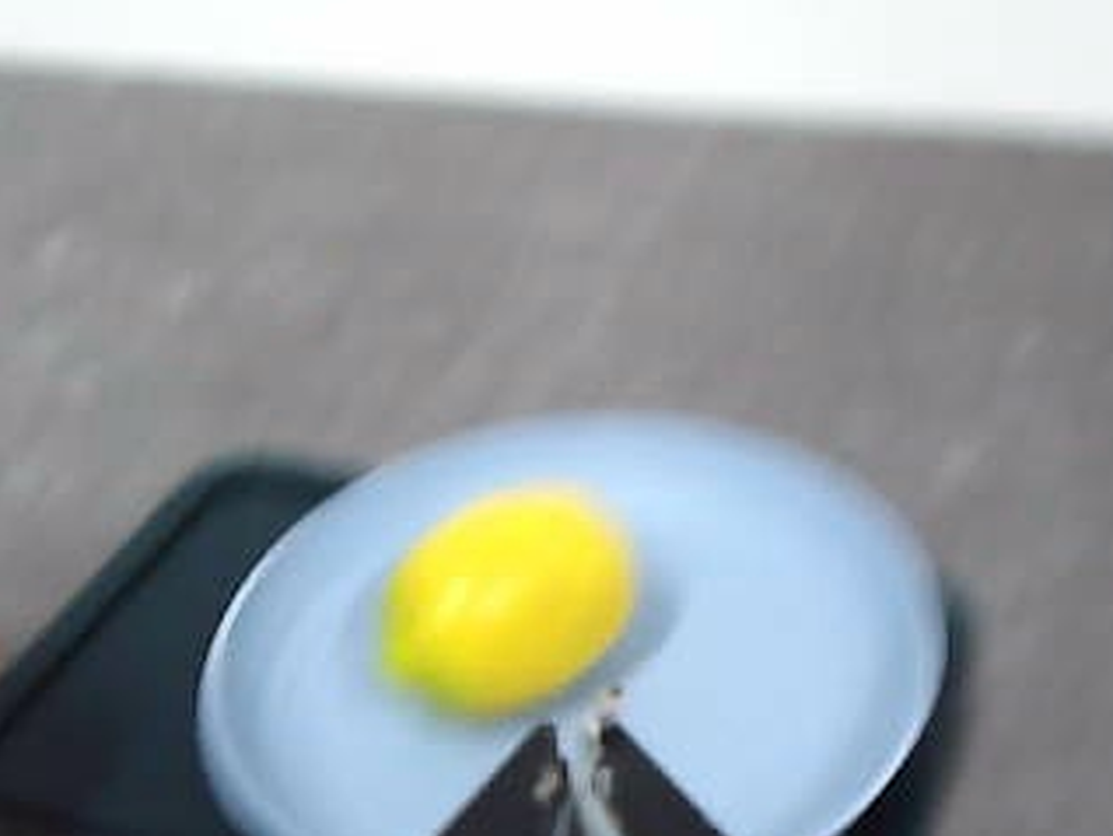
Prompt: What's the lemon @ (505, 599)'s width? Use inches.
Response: 2.8 inches.

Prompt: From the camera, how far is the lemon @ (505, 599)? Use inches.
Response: 16.2 inches.

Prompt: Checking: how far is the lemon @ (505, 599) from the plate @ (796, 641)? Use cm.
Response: 9.2 centimetres.

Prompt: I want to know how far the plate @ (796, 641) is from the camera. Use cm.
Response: 45.1 centimetres.

